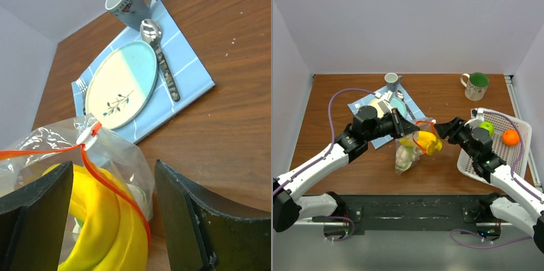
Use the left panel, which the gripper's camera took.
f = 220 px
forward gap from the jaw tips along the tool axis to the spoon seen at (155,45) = 34.2 centimeters
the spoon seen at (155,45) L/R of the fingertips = right
